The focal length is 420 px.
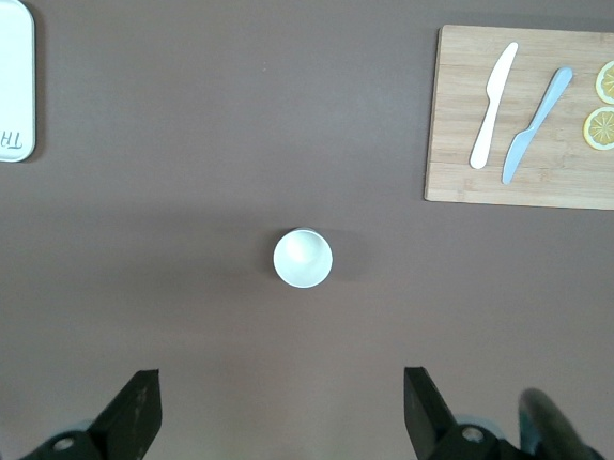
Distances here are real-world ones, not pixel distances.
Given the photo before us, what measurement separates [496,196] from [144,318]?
0.557 m

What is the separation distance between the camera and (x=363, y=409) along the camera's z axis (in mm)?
663

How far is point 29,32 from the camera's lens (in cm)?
56.2

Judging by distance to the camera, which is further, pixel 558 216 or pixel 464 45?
pixel 558 216

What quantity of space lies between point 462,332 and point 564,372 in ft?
0.590

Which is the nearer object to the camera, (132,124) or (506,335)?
(132,124)

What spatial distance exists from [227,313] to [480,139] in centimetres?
45.1

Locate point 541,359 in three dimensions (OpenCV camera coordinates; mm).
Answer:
(369, 204, 646)

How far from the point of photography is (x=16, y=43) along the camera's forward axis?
1.852 feet

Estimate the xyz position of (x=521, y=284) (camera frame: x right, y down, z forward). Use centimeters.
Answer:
(32.5, 8.2, 62.4)

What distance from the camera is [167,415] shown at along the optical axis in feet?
2.187

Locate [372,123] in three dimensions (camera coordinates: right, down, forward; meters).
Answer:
(0.093, -0.151, 0.585)

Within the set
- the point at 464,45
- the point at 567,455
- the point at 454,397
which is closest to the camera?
the point at 567,455

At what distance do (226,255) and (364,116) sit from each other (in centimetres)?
28.5

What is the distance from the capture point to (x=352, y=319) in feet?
2.088

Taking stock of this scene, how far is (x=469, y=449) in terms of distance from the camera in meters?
0.098

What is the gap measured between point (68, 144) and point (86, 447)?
0.595m

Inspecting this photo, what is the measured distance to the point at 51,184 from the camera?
23.75 inches

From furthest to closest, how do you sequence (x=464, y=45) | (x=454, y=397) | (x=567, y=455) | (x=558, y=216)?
(x=454, y=397) > (x=558, y=216) > (x=464, y=45) > (x=567, y=455)

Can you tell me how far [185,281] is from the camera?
0.628 meters

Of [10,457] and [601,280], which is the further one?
[10,457]

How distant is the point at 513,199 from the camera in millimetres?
594

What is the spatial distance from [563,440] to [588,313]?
0.655 meters
